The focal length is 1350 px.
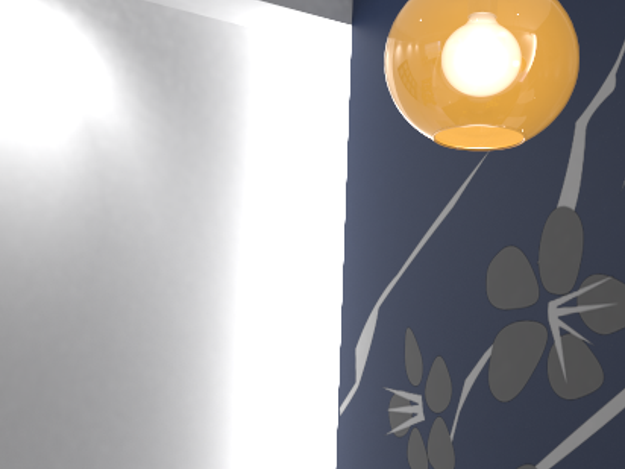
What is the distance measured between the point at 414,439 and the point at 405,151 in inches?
45.1

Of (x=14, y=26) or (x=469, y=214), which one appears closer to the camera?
(x=469, y=214)

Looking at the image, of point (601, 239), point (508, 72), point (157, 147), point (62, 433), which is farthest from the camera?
point (157, 147)

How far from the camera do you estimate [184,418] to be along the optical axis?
5467mm

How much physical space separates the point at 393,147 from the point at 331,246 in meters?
0.72

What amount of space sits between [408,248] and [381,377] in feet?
1.70

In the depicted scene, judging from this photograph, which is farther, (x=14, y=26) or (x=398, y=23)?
(x=14, y=26)

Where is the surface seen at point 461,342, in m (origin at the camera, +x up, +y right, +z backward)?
(-0.39, 0.55, -4.89)

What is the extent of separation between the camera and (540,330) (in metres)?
4.54

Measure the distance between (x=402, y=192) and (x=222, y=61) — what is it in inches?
41.0

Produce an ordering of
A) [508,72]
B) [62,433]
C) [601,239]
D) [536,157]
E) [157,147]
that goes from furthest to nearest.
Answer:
1. [157,147]
2. [62,433]
3. [536,157]
4. [601,239]
5. [508,72]

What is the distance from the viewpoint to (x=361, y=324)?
546 centimetres

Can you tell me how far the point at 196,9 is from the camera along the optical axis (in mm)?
5737

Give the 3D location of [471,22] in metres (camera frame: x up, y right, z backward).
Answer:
(0.36, 0.27, -2.36)

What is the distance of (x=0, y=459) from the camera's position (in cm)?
503

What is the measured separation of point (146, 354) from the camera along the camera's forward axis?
5.42 meters

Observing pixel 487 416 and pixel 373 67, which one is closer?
pixel 487 416

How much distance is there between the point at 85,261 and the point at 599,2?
7.21 feet

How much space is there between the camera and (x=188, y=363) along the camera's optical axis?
5517mm

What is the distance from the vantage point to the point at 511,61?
7.74 ft

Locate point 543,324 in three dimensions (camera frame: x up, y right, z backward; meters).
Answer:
(-0.30, 0.78, -4.53)

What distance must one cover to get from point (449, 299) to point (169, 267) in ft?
4.03

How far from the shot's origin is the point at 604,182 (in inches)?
173
